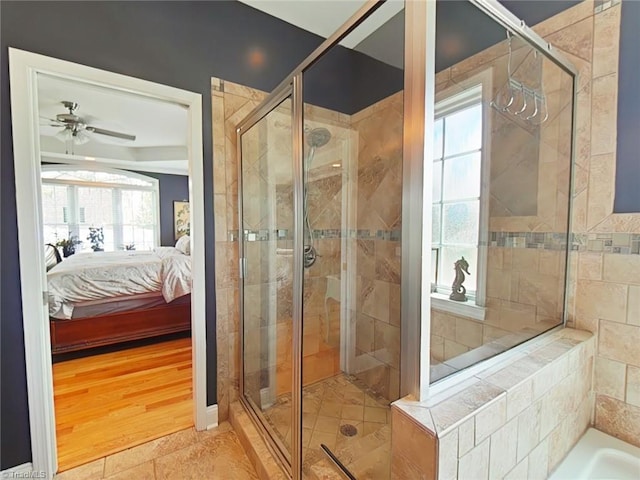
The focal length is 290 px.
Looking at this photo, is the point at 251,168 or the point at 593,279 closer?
the point at 593,279

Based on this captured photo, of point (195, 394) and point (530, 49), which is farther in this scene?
point (195, 394)

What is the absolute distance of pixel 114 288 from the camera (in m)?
3.17

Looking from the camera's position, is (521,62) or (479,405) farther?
(521,62)

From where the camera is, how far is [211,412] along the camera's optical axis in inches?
76.3

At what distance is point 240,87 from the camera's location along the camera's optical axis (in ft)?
6.63

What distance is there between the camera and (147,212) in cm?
639

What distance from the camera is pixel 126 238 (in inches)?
245

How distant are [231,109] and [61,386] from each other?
2.60 meters

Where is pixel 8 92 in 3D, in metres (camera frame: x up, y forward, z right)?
(0.71, 1.38, -1.49)

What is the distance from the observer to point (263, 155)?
1.93 meters

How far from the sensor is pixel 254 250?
2039 mm

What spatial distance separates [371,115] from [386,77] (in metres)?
0.32

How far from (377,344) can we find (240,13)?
247 cm

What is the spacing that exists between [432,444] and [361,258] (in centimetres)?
154

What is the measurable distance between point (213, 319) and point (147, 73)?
1.57 meters

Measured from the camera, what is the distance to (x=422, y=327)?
858 mm

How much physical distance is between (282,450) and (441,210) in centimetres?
146

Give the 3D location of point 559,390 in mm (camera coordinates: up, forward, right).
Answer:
(-590, 1132, 939)

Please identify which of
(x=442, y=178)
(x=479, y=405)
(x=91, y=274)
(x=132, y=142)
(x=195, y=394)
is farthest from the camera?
(x=132, y=142)

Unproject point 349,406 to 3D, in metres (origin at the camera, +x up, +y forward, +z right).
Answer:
(-1.09, 1.89, 0.19)

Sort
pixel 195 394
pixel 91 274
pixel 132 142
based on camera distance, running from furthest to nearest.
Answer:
pixel 132 142, pixel 91 274, pixel 195 394

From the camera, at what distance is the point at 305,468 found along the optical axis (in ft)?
4.51
